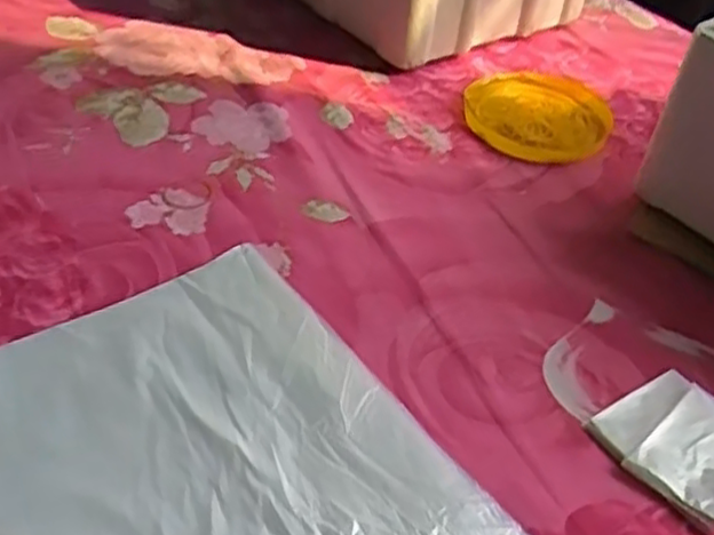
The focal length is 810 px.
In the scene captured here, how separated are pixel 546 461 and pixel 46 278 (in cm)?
35.2

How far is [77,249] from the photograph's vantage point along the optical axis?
0.579m

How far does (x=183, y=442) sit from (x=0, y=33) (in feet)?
1.911

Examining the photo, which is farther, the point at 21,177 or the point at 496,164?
the point at 496,164

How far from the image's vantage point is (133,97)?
0.742m

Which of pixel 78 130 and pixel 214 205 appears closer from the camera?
pixel 214 205

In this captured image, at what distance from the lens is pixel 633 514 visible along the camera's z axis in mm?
452

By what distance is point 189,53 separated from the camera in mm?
794

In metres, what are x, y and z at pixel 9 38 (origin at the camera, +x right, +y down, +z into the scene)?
(-0.371, -0.245, 0.857)

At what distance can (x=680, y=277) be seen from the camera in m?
0.626

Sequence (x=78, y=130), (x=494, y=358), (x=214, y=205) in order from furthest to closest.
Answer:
1. (x=78, y=130)
2. (x=214, y=205)
3. (x=494, y=358)

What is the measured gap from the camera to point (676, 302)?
59.8cm

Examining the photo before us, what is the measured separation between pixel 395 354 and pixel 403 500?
0.114 meters

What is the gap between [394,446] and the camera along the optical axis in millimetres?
470

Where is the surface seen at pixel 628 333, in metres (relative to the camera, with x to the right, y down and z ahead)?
(0.188, 0.046, 0.565)

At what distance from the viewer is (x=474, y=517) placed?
1.438 feet

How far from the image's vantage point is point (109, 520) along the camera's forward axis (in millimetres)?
413

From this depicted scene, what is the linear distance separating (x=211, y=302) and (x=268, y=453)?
125mm

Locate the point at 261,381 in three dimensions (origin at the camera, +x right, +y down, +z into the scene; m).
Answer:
(-0.059, 0.070, 0.495)

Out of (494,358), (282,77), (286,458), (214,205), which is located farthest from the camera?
(282,77)

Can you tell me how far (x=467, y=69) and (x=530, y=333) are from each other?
361 millimetres

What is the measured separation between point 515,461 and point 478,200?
24.3 centimetres

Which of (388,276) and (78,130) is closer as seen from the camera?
(388,276)
